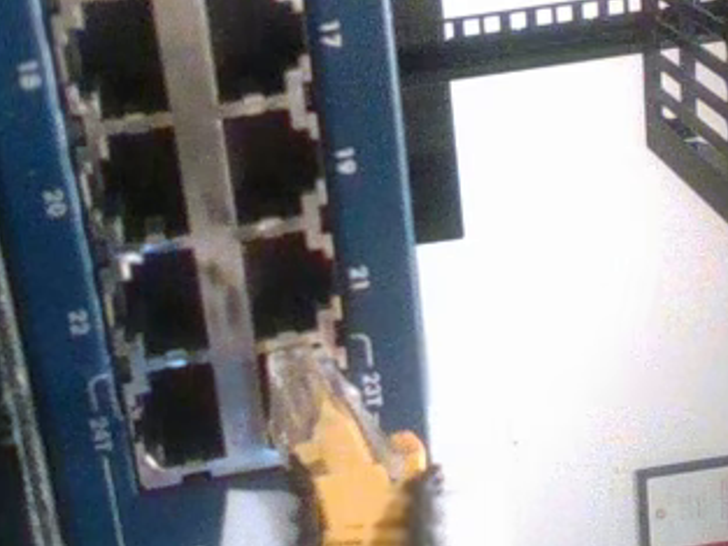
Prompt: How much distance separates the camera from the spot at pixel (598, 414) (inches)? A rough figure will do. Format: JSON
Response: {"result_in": 84}

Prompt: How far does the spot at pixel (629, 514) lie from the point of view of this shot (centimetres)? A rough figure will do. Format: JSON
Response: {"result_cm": 220}

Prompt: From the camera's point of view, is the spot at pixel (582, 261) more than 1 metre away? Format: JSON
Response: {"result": true}

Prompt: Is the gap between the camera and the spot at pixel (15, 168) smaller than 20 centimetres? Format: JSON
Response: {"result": true}

